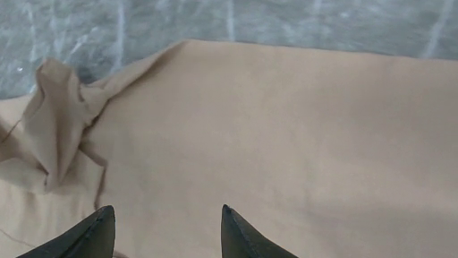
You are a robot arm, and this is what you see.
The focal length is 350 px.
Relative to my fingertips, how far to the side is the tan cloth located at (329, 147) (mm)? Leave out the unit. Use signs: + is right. 111
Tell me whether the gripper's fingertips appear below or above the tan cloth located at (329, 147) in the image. below
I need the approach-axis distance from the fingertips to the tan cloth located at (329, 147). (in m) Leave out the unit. 0.092
